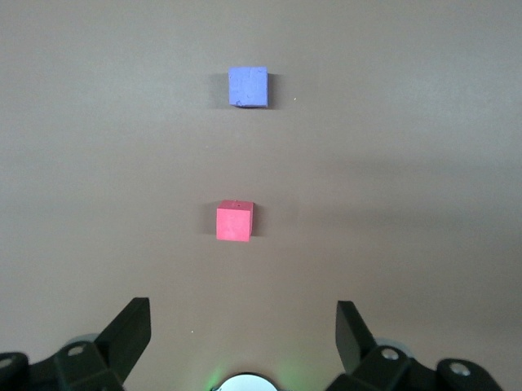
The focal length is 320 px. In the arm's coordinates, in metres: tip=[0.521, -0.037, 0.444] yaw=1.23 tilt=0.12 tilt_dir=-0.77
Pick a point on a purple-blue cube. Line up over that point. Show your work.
Purple-blue cube: pixel (247, 81)
Spot straight below the gripper: (270, 185)
Gap right in the image ≈ -0.032 m
Gap up in the image ≈ 0.181 m
Image right, in the arm's axes = (cos(yaw), sin(yaw)) = (cos(1.23), sin(1.23)) = (0.334, 0.942)
Image up, in the arm's axes = (-sin(yaw), cos(yaw)) = (-0.942, 0.334)
Move = gap right · image right + gap up · image up = -0.032 · (0.334, 0.942) + 0.181 · (-0.942, 0.334) = (-0.181, 0.030) m
New position = tip + move = (0.521, -0.037) + (-0.181, 0.030) = (0.340, -0.007) m
Distance to move = √((-0.181)² + 0.030²) = 0.183 m
Lined up before the move (within 0.02 m)? 0.183 ≥ 0.02, so no
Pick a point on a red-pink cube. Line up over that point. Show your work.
Red-pink cube: pixel (234, 213)
Spot straight below the gripper: (270, 185)
Gap right in the image ≈ -0.062 m
Gap up in the image ≈ -0.042 m
Image right, in the arm's axes = (cos(yaw), sin(yaw)) = (cos(1.23), sin(1.23)) = (0.334, 0.942)
Image up, in the arm's axes = (-sin(yaw), cos(yaw)) = (-0.942, 0.334)
Move = gap right · image right + gap up · image up = -0.062 · (0.334, 0.942) + (-0.042) · (-0.942, 0.334) = (0.019, -0.072) m
New position = tip + move = (0.521, -0.037) + (0.019, -0.072) = (0.540, -0.109) m
Distance to move = √(0.019² + (-0.072)²) = 0.074 m
Lined up before the move (within 0.02 m)? 0.074 ≥ 0.02, so no
